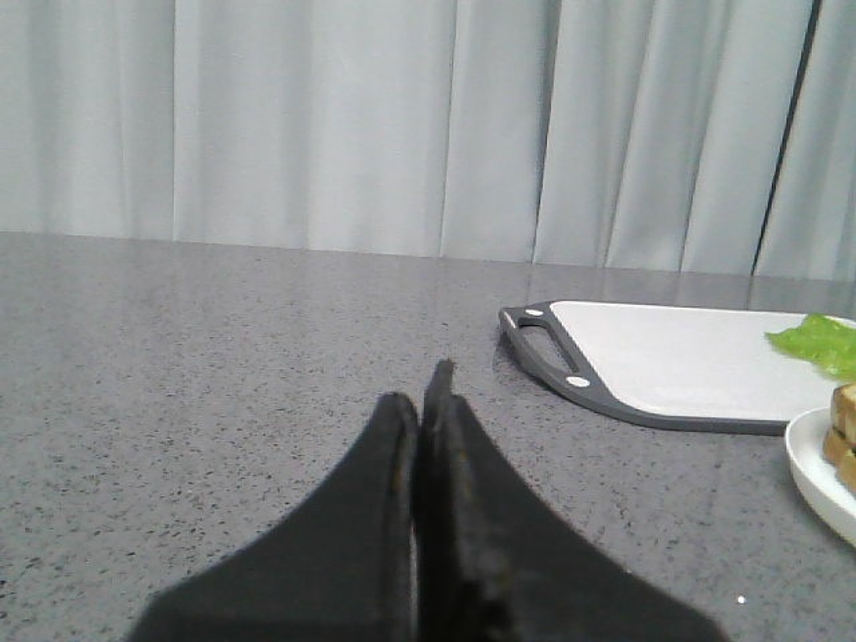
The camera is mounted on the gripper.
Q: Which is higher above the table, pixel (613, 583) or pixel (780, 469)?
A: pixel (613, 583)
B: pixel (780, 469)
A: A
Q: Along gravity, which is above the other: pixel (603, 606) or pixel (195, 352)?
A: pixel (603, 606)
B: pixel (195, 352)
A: A
